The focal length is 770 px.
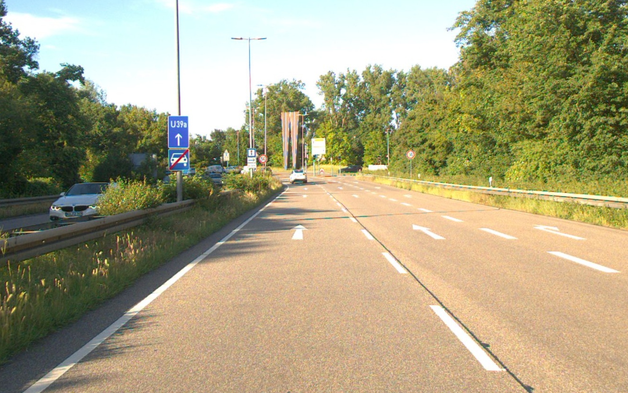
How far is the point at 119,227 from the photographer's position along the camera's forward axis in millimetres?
13945

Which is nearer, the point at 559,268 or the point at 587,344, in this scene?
the point at 587,344

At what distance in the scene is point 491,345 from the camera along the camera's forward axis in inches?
275

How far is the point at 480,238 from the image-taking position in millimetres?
18056

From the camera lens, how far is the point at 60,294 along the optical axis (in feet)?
27.6

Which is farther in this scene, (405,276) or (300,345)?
(405,276)

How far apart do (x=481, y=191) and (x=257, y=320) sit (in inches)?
1243

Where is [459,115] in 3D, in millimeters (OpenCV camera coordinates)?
(11874, -6307, 62169)

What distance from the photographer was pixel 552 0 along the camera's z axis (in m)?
32.3

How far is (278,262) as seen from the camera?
13.4m

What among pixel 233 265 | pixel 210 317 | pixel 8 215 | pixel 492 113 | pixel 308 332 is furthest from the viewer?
pixel 492 113

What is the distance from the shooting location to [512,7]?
52217mm

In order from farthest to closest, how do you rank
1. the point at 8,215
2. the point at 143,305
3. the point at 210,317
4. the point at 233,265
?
the point at 8,215, the point at 233,265, the point at 143,305, the point at 210,317

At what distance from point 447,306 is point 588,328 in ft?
5.72

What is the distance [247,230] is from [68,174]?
52.0m

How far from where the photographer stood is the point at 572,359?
6.52 m

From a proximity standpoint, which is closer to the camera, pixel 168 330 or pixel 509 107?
pixel 168 330

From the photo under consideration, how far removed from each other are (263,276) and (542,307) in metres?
4.33

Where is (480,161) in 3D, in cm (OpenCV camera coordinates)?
(1188, -240, 5437)

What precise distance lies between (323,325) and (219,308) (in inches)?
60.1

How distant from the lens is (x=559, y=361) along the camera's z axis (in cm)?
645

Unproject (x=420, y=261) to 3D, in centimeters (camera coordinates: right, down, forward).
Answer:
(187, 109, 1353)

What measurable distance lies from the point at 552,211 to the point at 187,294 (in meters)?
19.1
